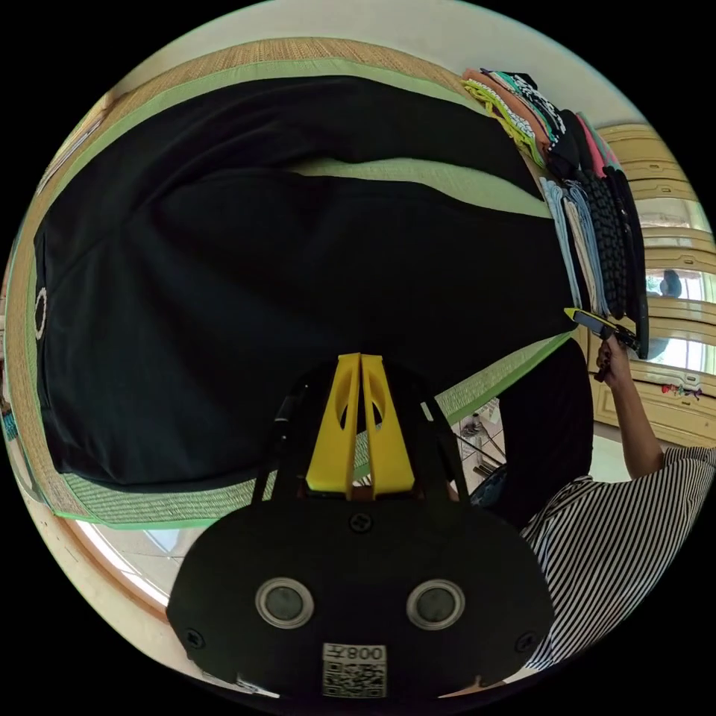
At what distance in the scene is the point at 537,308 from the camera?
1.100 feet

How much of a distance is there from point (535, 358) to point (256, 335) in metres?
0.489

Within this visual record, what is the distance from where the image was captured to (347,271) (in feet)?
0.632

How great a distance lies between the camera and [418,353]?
0.236 m

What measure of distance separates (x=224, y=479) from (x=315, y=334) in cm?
17.6

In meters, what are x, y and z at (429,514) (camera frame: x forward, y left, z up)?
(0.048, -0.018, -0.041)

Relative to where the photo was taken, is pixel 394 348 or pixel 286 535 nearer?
pixel 286 535

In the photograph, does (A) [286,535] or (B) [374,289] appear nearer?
(A) [286,535]

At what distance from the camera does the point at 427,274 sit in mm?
229

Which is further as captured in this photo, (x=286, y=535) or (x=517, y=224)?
(x=517, y=224)

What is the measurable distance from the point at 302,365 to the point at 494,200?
1.596ft

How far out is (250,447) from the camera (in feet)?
0.577

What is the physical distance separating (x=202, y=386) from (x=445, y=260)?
0.304 metres

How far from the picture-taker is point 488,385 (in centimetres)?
29.9

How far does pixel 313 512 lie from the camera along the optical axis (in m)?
0.049

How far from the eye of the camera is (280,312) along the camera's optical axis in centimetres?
17.3

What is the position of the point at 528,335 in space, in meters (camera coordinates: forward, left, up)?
(0.329, -0.320, 0.058)

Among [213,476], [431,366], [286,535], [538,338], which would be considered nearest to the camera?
[286,535]

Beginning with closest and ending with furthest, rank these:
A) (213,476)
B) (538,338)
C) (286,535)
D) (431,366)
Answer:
1. (286,535)
2. (213,476)
3. (431,366)
4. (538,338)

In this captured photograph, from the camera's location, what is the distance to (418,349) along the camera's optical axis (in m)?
0.235

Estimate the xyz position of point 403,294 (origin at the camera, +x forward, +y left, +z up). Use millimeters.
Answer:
(216, -43, 75)

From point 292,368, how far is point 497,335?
300 mm

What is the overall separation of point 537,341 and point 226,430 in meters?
0.540
